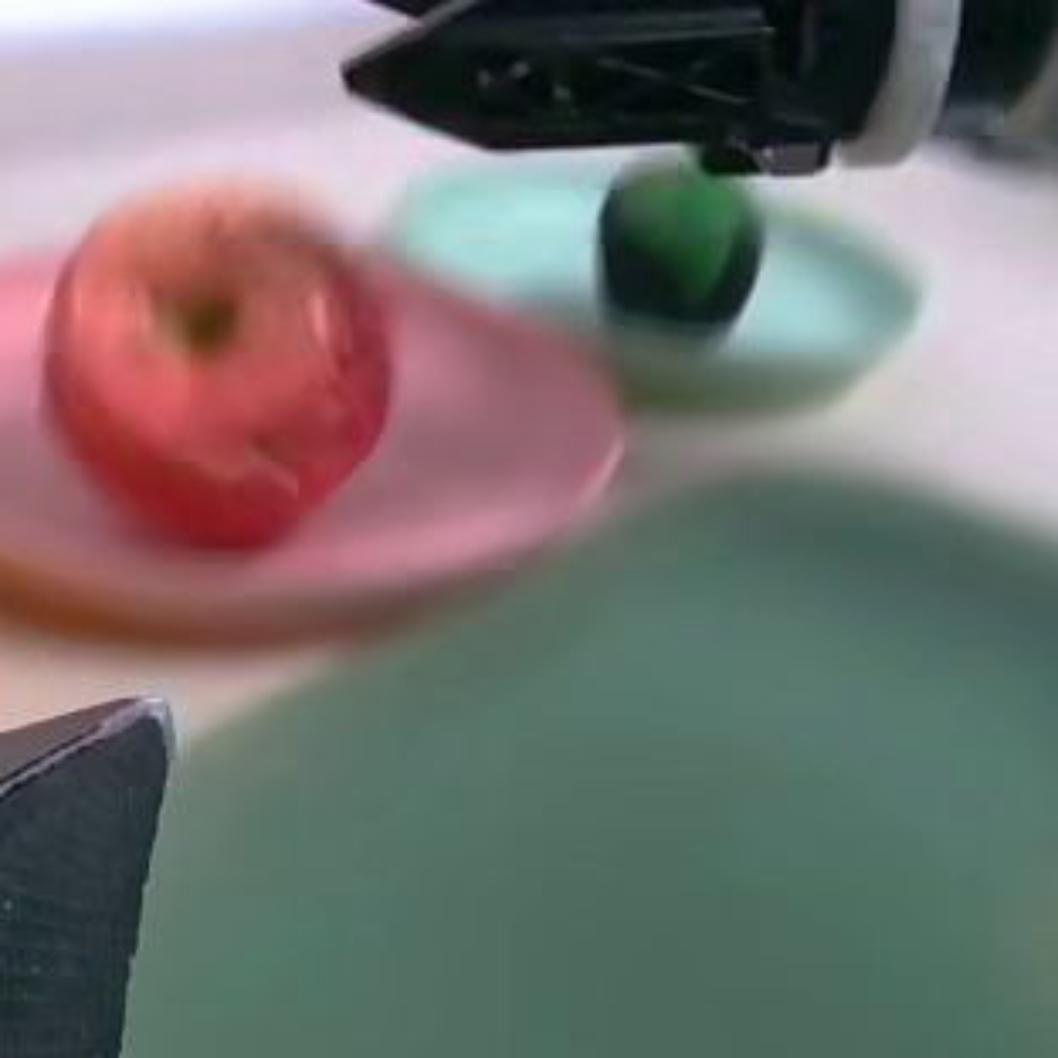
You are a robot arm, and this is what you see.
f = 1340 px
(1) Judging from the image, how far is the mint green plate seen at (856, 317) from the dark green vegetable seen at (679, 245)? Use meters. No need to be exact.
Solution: 0.09 meters.
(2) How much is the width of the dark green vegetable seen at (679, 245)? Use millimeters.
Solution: 54 millimeters.
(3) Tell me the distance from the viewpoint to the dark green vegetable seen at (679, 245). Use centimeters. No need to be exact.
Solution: 43 centimeters.
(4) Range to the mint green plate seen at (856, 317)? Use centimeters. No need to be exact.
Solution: 49 centimeters.
